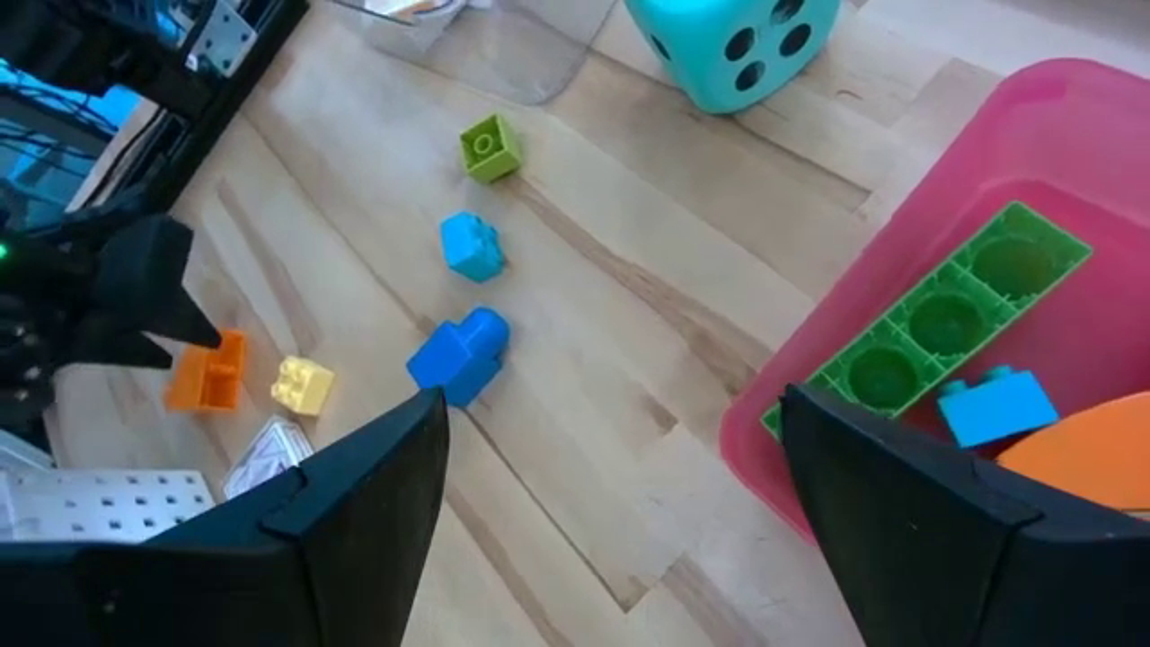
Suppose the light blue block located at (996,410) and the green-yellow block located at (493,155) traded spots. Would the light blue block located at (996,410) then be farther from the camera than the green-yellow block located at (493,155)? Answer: yes
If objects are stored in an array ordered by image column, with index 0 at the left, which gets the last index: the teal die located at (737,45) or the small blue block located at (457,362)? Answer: the teal die
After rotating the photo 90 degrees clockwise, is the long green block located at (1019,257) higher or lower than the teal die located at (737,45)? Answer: lower
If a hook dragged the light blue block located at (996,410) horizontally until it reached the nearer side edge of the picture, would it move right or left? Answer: right
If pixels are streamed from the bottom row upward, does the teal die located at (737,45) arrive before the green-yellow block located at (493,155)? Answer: no
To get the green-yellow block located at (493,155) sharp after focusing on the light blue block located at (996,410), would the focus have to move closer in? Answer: no
